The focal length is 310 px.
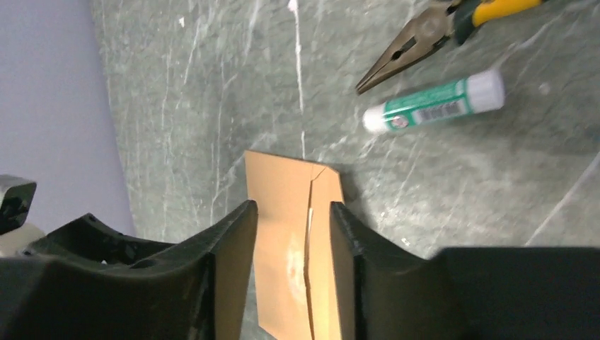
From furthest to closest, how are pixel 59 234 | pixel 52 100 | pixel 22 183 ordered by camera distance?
1. pixel 52 100
2. pixel 59 234
3. pixel 22 183

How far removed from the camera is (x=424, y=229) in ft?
0.677

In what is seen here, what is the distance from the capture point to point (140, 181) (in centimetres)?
56.0

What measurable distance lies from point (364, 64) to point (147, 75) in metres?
0.362

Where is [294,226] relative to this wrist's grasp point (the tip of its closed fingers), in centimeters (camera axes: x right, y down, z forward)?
(-0.5, 3.6, 14.0)

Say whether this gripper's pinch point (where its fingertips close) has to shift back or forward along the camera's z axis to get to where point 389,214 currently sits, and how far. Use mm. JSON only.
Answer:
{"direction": "forward", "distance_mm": 73}

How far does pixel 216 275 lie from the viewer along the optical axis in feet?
0.257

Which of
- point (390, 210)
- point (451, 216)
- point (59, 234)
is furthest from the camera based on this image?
point (59, 234)

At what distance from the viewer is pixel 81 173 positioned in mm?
588

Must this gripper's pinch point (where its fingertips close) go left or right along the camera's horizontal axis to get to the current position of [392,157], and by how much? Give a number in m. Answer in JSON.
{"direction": "right", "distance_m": 0.065}

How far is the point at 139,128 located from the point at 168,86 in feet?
0.487

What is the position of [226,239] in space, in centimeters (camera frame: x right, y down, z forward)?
(-2.4, 2.2, 9.5)

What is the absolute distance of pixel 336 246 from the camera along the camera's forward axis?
0.333 ft

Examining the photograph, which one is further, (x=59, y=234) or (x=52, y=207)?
(x=52, y=207)

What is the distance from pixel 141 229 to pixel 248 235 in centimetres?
59.3

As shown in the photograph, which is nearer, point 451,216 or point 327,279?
point 451,216

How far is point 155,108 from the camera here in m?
0.450

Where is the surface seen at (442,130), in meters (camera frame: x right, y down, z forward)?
(0.083, -0.023, 0.185)

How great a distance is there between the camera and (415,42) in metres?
0.173

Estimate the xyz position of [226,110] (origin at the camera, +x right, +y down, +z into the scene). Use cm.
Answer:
(-8.4, -6.3, 32.9)

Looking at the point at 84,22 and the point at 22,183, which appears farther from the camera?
the point at 84,22

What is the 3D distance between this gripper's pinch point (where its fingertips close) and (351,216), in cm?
4.0

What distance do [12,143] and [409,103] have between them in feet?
2.127

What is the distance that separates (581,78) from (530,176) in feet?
0.166

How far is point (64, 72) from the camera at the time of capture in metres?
0.550

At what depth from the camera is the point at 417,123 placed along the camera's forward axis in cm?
17.7

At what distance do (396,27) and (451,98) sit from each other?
0.210ft
